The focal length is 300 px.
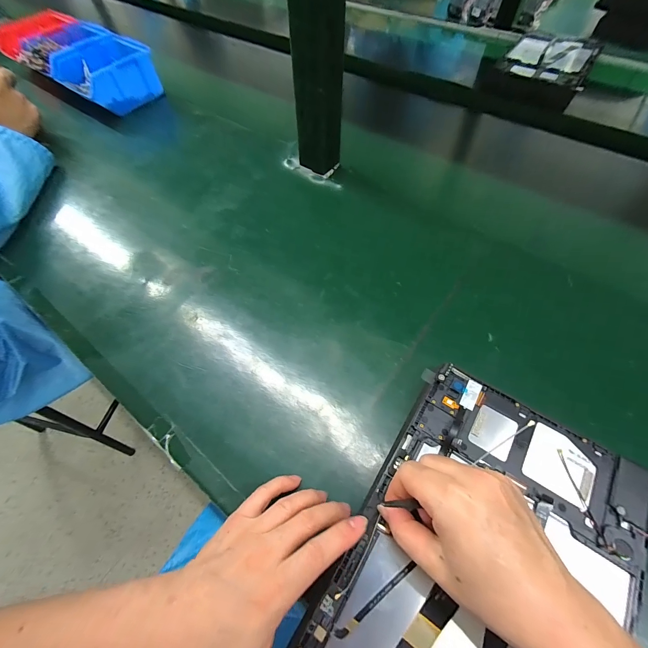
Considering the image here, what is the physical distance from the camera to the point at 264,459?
24.1cm

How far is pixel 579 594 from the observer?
13.2cm

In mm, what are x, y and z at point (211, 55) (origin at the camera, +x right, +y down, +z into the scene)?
(-505, -1209, 1345)

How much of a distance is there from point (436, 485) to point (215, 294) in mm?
270

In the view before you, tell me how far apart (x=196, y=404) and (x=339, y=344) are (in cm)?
14.1

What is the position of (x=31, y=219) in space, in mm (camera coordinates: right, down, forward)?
(-387, -139, 396)

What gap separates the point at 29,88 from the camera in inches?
23.16

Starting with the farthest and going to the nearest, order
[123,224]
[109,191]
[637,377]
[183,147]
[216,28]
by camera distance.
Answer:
[216,28], [183,147], [109,191], [123,224], [637,377]

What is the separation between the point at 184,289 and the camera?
32.9 cm

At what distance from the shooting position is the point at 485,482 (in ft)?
0.495

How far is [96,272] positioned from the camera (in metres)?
0.343

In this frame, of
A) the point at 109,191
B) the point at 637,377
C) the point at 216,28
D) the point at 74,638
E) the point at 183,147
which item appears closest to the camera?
the point at 74,638

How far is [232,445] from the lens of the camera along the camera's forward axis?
0.247m

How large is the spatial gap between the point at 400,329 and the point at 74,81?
709 millimetres

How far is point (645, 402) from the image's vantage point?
9.83 inches

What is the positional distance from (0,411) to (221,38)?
62.33 inches

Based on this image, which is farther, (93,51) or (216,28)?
(216,28)

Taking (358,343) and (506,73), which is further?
(506,73)

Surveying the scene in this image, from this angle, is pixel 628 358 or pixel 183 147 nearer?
pixel 628 358

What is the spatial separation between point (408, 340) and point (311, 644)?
0.723 feet

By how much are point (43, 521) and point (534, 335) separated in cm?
130.1

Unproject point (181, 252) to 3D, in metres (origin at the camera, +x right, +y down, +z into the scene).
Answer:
(-0.169, -0.085, 0.355)

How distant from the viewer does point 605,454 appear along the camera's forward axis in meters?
0.208
